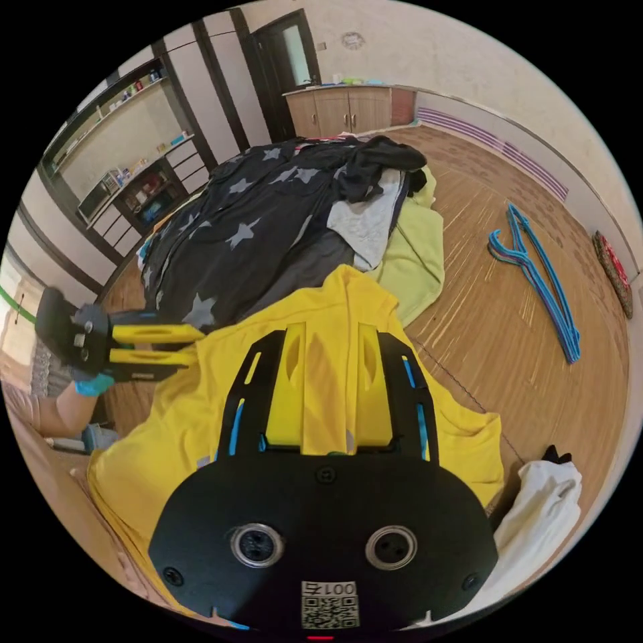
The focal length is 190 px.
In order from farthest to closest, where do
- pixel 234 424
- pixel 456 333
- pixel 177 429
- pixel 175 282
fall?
pixel 175 282
pixel 456 333
pixel 177 429
pixel 234 424

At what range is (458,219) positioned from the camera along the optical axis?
0.348 meters

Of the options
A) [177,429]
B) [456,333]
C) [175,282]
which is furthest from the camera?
[175,282]

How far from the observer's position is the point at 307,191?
28.9 centimetres

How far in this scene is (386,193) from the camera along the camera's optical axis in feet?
0.877

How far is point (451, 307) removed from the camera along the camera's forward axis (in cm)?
25.9

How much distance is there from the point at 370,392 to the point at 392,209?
302mm

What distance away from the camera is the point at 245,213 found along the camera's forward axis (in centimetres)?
31.6

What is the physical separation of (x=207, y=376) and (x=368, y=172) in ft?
1.258

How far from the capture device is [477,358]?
0.224m

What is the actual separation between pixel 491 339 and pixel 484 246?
23.4 cm

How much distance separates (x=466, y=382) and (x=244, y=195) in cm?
55.6

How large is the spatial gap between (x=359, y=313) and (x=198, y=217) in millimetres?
475

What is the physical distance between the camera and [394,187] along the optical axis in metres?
0.266

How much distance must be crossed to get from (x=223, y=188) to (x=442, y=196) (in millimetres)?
621

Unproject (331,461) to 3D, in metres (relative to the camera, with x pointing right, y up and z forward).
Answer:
(0.002, -0.040, 0.047)

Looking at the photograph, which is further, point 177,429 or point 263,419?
point 177,429

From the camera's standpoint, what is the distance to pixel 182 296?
0.275 m

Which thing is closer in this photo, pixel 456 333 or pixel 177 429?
pixel 177 429

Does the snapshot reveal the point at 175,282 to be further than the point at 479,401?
Yes

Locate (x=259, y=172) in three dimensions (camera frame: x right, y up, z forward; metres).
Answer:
(-0.175, 0.421, 0.394)

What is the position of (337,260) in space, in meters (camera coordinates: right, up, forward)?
(0.023, 0.107, 0.292)

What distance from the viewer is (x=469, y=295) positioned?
0.873ft
